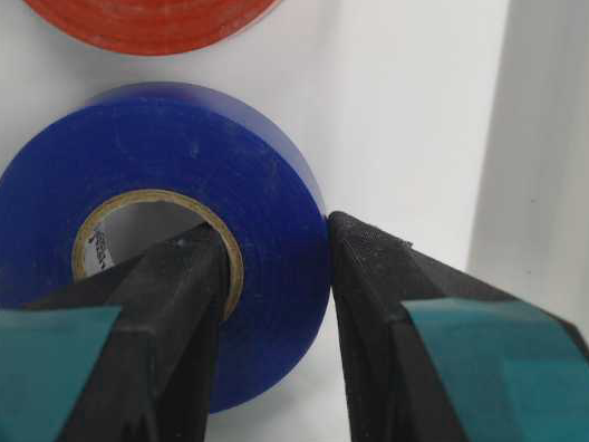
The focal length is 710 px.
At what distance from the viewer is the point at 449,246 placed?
17.8 centimetres

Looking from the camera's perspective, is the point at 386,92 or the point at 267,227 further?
the point at 386,92

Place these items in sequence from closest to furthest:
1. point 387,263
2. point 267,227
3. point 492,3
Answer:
point 387,263 < point 267,227 < point 492,3

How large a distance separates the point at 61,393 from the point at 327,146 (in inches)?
4.34

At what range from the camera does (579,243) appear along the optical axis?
16.5cm

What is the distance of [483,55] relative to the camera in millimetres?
164

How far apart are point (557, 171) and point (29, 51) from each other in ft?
0.422

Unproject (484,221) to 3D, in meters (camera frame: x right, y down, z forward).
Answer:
(0.047, 0.000, 0.175)

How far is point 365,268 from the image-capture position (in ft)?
0.368

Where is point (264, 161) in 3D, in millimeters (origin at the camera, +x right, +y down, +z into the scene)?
(-5, -11, 132)

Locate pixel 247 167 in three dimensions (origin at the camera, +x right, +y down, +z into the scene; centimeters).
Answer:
(-0.9, -1.0, 13.2)

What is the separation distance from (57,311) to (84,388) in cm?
1.8

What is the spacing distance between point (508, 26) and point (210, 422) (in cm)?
12.4

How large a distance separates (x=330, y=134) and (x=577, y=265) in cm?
6.5

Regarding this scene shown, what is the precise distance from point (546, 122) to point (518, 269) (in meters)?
0.037

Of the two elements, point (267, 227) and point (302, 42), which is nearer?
point (267, 227)

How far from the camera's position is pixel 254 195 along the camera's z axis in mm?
135

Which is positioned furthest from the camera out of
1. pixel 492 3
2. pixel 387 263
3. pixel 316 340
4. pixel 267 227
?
pixel 316 340

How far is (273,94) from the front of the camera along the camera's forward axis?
6.63 inches

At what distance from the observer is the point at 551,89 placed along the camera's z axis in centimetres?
16.5

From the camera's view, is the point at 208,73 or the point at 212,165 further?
the point at 208,73

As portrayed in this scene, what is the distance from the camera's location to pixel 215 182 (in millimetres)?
133

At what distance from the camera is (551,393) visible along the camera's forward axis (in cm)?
7.2
